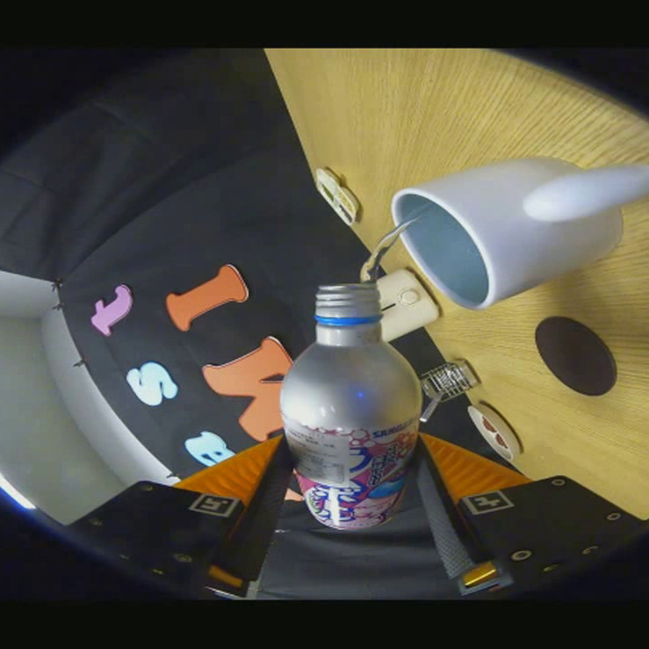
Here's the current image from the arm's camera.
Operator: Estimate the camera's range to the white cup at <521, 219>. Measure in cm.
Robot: ~8.1 cm
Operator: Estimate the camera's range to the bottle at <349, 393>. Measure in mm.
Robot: ~104 mm
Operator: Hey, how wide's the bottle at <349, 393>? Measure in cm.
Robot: ~5.7 cm
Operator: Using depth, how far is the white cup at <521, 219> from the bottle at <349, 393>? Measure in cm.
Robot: ~9.4 cm
